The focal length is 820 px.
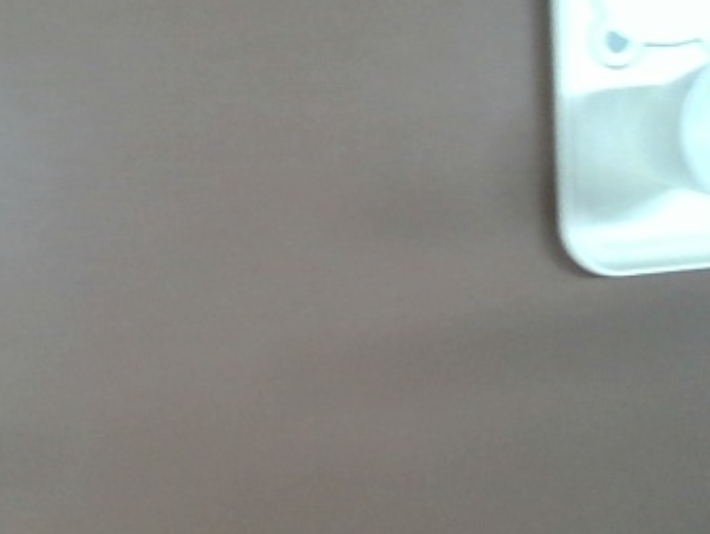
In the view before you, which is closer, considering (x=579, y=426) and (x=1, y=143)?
(x=1, y=143)

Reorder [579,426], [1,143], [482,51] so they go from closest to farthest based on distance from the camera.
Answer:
[1,143]
[482,51]
[579,426]

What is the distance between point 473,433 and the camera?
19.97 inches

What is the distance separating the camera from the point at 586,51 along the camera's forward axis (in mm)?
488

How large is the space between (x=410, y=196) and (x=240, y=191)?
0.098 meters

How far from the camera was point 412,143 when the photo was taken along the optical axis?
48.4 cm

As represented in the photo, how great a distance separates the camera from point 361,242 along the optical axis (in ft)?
1.594

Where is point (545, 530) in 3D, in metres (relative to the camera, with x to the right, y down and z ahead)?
(0.117, 0.164, 0.520)

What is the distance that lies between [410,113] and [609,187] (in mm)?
122

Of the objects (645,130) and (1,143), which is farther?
(645,130)

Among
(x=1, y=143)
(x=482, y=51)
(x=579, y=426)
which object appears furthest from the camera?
(x=579, y=426)

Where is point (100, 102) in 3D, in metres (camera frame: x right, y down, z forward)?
(-0.145, -0.094, 0.457)

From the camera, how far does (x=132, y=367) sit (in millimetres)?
476

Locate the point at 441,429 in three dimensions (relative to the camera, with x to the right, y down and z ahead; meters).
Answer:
(0.051, 0.098, 0.504)

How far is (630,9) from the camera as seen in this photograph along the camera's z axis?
19.28 inches

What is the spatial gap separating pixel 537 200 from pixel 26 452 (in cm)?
33.9

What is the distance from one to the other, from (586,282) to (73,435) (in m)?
0.319

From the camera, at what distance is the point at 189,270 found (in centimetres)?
47.4

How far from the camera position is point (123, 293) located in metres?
0.470

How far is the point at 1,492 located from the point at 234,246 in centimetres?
20.9

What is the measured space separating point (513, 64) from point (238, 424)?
10.33 inches

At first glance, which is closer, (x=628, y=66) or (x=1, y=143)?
(x=1, y=143)

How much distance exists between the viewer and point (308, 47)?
470mm
